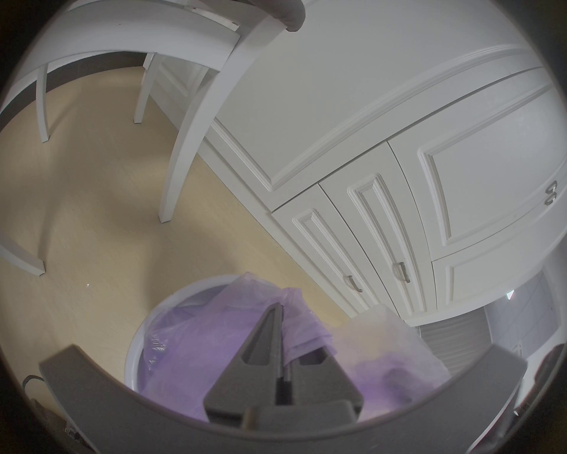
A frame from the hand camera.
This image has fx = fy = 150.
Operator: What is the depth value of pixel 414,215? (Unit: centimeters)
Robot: 30.6 cm
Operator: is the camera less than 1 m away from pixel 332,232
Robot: yes
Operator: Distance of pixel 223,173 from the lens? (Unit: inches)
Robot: 18.2 in
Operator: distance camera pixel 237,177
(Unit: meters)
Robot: 0.452 m
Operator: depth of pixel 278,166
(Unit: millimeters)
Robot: 378 mm
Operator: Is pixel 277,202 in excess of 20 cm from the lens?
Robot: yes
